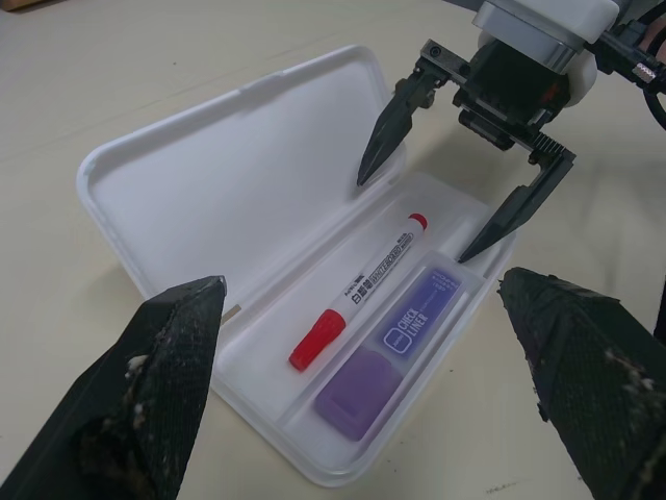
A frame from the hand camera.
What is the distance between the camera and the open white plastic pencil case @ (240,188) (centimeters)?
20.2
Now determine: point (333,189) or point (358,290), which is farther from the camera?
point (333,189)
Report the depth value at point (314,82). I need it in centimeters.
23.3
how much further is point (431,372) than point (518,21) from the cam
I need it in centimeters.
5.3
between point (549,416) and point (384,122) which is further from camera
point (384,122)
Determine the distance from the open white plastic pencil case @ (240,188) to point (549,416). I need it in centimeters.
16.4
